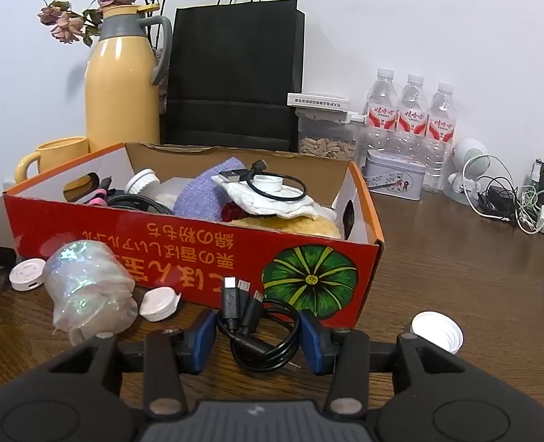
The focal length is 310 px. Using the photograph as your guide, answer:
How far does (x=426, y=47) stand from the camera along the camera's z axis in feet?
1.642

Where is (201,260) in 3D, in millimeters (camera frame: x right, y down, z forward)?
(-45, 25, 193)

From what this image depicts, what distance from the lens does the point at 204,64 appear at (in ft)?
1.725

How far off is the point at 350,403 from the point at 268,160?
1.159 ft

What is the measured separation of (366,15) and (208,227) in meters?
0.587

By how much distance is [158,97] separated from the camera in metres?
0.492

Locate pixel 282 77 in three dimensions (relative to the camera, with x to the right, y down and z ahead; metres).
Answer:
(0.020, -0.249, 0.493)

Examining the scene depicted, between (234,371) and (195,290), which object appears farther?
(195,290)

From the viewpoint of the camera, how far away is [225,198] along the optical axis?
0.299 m

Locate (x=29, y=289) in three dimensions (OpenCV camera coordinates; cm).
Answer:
(-20.8, 5.5, 19.8)

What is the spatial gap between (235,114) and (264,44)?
14.1cm

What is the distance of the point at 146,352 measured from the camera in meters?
0.076

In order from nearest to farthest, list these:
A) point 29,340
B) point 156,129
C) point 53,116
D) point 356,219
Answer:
point 29,340
point 356,219
point 156,129
point 53,116

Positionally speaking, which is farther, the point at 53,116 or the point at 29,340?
the point at 53,116

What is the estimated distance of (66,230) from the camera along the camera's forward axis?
8.03 inches

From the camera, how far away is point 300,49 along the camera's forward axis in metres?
0.505

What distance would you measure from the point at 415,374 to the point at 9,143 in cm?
138.9

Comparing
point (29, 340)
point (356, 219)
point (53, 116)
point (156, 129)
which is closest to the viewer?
point (29, 340)

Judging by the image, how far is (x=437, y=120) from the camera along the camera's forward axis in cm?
51.5

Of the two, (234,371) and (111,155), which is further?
(111,155)

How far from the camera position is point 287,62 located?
0.479m

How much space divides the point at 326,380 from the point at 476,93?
0.645m

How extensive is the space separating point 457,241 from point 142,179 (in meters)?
0.399
